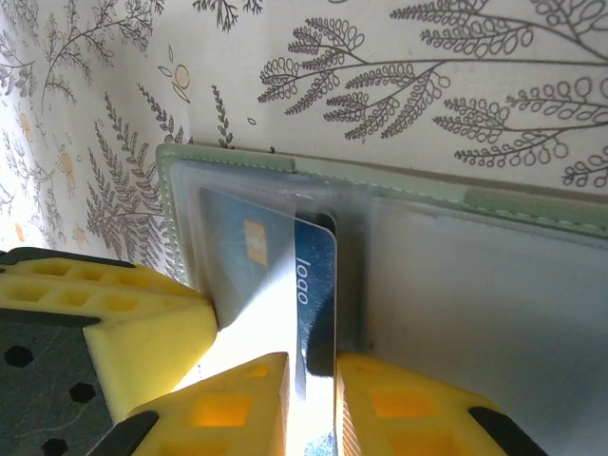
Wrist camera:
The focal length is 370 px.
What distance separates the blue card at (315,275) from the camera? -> Somewhere near 9.2 centimetres.
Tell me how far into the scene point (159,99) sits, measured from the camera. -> I'd say 13.0 centimetres.
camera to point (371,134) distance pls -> 8.2 centimetres.
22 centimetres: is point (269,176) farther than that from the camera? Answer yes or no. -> No
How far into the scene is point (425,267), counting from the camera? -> Estimated at 8.2 centimetres.
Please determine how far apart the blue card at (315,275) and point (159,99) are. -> Best guess: 8.8 centimetres.
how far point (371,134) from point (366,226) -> Somewhere around 2.1 centimetres.
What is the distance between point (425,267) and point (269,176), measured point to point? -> Estimated: 4.8 centimetres.
